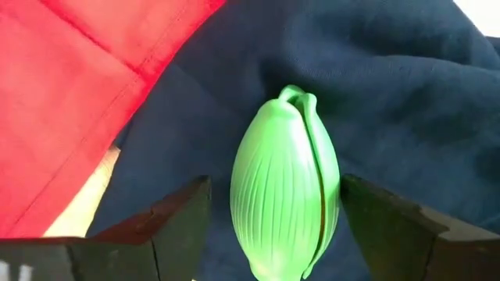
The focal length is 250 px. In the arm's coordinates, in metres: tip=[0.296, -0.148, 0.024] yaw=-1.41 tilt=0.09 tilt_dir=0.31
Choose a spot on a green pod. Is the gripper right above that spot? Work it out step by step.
Green pod: at (285, 196)
Where the gripper would land: (279, 183)
Error right in the image ≈ 0.001 m
Error up in the image ≈ 0.003 m
Image right, in the arm's axes = (cos(yaw), sin(yaw)) = (cos(-1.41), sin(-1.41)) = (0.160, -0.987)
Image up, in the arm's axes = (-sin(yaw), cos(yaw)) = (0.987, 0.160)
Move = error right * image right + error up * image up = 0.001 * (0.160, -0.987) + 0.003 * (0.987, 0.160) = (0.003, -0.001) m
Target = tip + move = (0.296, -0.148) + (0.003, -0.001) = (0.299, -0.149) m
Distance to move = sqrt(0.003^2 + (-0.001)^2) = 0.003 m
Lined up (within 0.02 m)? 0.003 < 0.02, so yes
